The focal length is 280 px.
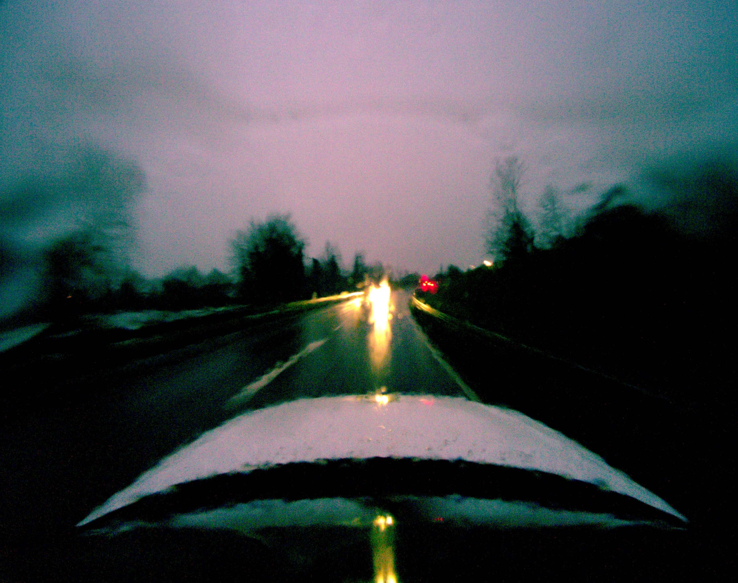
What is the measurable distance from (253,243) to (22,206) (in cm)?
3294

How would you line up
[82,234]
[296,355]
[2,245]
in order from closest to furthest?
[296,355]
[82,234]
[2,245]

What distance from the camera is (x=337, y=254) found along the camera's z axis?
3891 cm

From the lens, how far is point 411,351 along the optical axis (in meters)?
6.76

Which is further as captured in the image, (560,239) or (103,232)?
(560,239)

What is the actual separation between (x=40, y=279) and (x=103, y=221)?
12914 millimetres

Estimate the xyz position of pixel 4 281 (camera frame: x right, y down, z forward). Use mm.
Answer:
(-21996, -470, 16423)

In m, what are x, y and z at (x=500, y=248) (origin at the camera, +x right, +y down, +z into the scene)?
(13.67, -4.36, 29.83)

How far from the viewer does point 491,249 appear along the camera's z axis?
32.9m

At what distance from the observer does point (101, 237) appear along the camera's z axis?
8.55 m

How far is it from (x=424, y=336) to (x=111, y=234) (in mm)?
11126

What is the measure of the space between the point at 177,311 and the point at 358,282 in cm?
3221

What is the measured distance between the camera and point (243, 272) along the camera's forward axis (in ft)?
142

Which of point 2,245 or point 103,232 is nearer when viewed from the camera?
point 103,232

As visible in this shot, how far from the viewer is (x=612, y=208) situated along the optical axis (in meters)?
13.7

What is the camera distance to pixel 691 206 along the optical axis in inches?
429

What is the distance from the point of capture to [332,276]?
1525 inches

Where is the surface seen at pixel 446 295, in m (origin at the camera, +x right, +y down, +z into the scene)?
(7.98, 0.57, 30.67)

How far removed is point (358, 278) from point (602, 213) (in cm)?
4223

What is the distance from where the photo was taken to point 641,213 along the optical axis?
12189 mm

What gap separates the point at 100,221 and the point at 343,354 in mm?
10103

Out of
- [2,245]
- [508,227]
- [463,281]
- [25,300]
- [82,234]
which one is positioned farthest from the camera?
[463,281]

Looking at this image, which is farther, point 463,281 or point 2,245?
point 463,281
